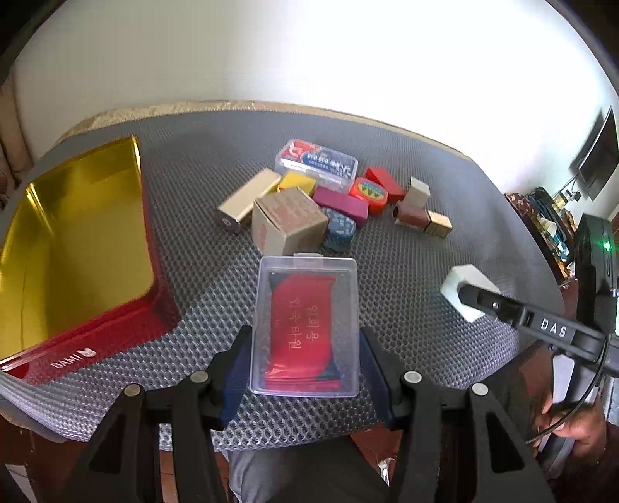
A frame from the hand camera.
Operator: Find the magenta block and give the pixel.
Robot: 341,201
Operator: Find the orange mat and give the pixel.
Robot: I can't see the orange mat here.
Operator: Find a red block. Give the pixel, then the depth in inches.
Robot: 384,183, 11.4 in
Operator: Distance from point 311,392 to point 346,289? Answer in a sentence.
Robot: The distance is about 2.1 in.
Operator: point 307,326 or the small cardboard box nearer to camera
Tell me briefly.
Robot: Looks like point 307,326.
